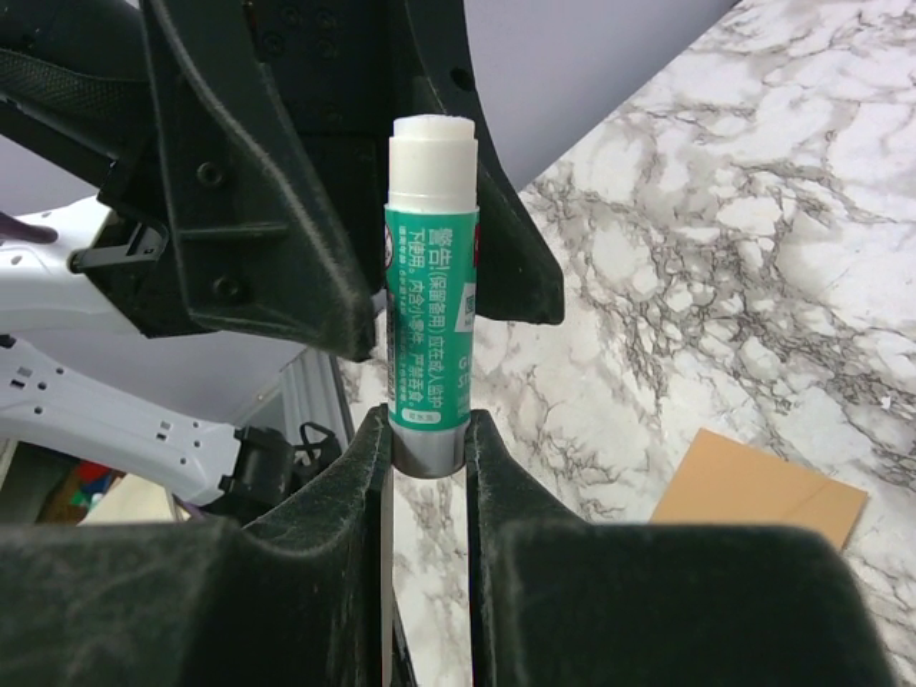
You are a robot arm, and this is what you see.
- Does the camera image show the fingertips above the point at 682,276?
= No.
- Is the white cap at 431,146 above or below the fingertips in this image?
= Above.
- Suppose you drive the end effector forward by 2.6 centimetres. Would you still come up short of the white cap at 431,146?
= No.
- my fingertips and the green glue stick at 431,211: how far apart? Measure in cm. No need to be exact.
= 6
